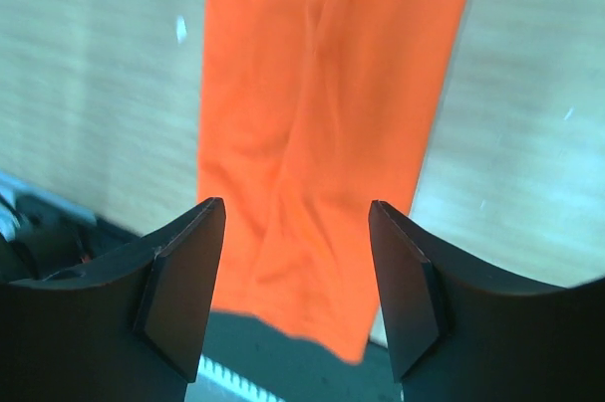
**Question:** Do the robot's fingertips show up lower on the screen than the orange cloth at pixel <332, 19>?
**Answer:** yes

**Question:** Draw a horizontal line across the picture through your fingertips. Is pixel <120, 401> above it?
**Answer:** no

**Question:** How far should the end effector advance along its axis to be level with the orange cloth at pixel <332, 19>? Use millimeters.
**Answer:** 186 mm

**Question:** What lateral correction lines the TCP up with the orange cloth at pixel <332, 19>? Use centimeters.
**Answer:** 2.5 cm right

